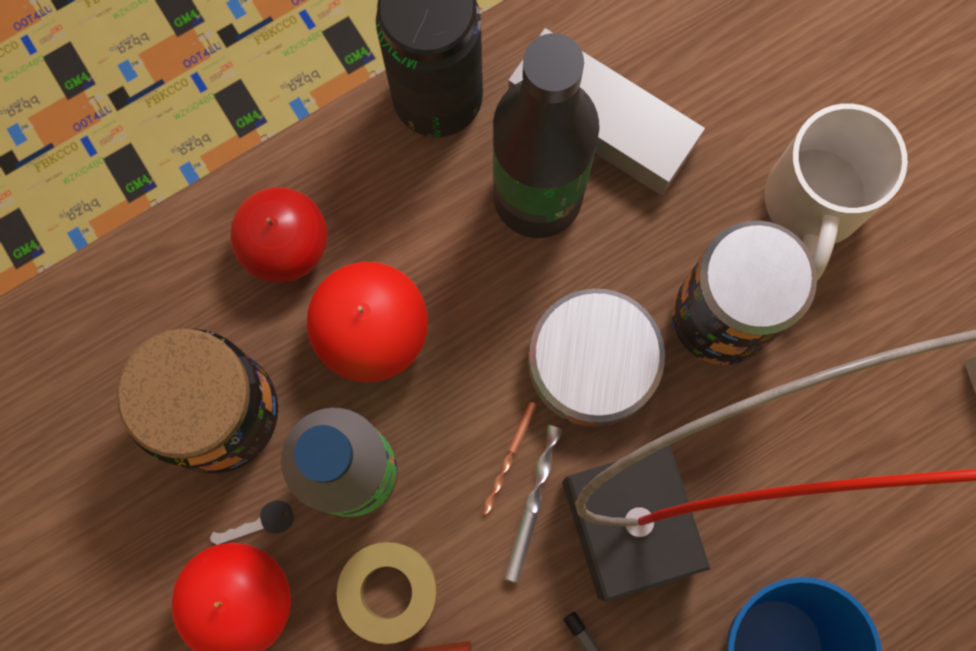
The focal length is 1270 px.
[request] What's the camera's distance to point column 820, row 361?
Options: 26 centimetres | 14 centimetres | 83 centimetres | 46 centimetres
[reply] 83 centimetres
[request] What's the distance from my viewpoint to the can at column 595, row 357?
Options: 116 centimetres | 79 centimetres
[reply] 79 centimetres
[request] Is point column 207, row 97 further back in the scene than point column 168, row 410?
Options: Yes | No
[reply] Yes
